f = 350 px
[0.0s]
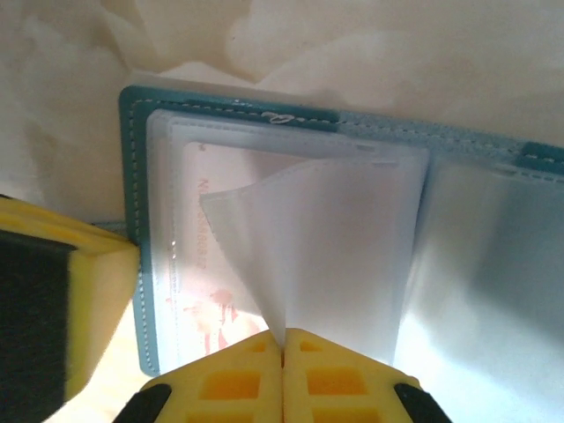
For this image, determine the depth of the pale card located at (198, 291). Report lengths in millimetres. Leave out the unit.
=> 112
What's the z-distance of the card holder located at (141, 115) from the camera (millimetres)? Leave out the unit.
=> 95
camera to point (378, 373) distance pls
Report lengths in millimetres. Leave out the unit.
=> 66
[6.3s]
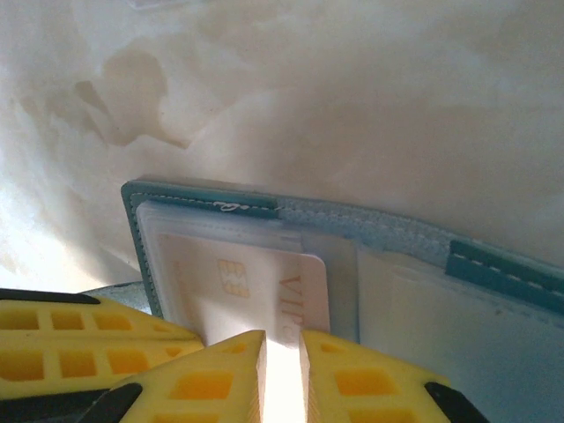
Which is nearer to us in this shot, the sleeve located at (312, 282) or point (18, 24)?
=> sleeve located at (312, 282)
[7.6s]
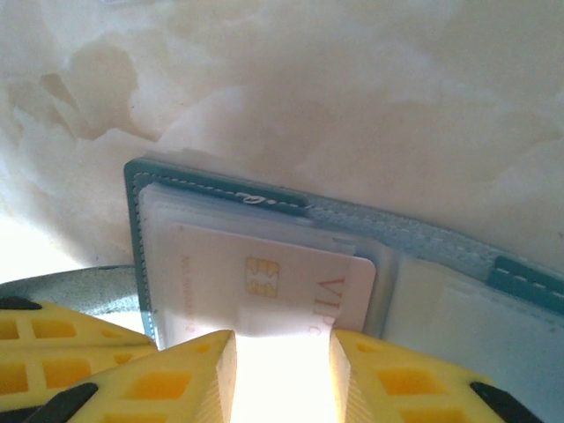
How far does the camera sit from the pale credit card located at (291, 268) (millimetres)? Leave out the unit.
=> 89
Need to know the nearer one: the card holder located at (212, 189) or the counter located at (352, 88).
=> counter
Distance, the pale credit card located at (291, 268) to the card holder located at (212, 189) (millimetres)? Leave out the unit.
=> 31
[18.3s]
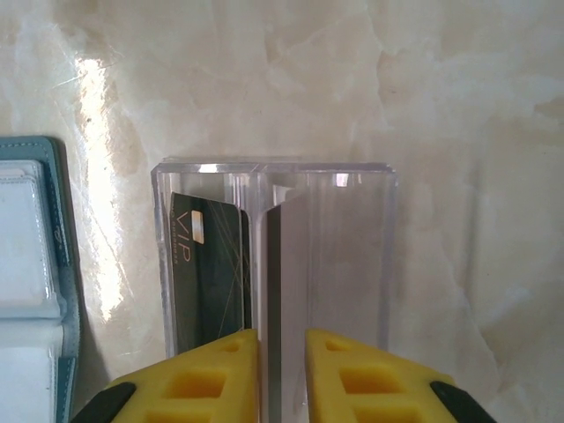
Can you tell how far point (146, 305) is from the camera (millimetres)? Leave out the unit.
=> 159
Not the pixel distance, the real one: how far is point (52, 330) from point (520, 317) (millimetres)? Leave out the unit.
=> 207
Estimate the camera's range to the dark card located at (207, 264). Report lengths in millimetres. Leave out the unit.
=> 114
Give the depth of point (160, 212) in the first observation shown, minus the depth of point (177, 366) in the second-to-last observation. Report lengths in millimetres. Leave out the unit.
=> 34
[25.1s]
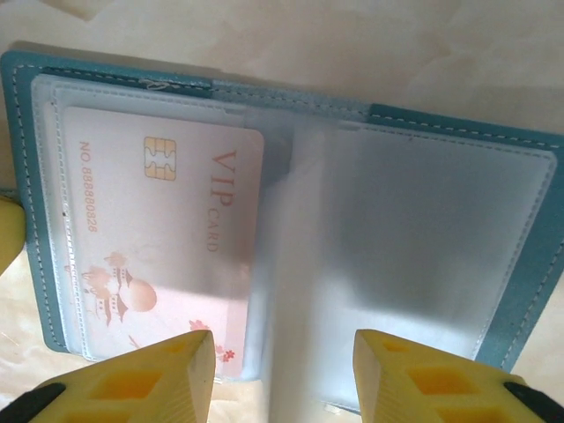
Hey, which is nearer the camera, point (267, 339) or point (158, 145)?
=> point (158, 145)
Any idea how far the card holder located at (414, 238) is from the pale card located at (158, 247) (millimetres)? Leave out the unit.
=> 78
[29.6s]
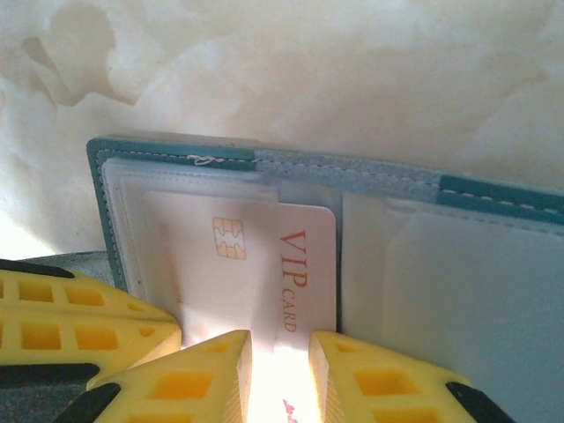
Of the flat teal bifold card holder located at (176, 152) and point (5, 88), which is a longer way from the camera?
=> point (5, 88)
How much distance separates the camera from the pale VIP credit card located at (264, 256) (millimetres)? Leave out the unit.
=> 87
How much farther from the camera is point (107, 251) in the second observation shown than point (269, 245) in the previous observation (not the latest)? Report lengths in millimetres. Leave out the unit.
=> 35
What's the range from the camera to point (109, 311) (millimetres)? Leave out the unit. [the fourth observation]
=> 161
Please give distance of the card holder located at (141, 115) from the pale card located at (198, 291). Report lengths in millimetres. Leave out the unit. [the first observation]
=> 56
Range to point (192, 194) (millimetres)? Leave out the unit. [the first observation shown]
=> 100
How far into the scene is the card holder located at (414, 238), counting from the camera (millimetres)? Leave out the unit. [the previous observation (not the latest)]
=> 106
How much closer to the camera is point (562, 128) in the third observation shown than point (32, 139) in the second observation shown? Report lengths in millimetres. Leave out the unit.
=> 73
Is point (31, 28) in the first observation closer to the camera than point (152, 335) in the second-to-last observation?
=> Yep
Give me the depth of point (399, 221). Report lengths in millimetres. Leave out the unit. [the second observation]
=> 75
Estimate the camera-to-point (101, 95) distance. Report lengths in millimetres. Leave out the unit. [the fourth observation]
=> 145
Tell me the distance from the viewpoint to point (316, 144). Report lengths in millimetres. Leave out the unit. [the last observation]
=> 78
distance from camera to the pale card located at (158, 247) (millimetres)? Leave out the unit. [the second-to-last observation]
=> 105
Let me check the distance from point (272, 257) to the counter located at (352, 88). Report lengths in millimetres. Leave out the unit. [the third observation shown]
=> 44
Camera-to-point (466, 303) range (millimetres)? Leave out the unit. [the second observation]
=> 72
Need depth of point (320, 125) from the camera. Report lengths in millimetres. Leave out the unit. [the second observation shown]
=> 76
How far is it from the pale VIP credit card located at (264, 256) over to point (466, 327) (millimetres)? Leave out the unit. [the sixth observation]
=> 48
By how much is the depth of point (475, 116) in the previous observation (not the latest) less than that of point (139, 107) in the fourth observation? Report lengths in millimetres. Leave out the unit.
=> 51
